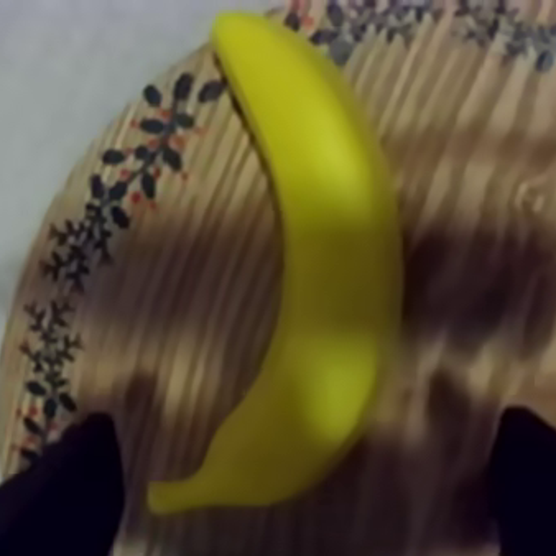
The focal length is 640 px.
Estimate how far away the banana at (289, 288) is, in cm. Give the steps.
Actual span ≈ 13.3 cm
Endpoints: (260, 503), (322, 57)
Span in the image = √((322 - 260)² + (503 - 57)²) = 450 px
Depth = focal length × actual span / span in the image = 640 × 13.3 / 450 = 18.9 cm
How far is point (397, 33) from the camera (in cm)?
18.9
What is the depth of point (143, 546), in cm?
21.5
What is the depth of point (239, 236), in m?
0.201
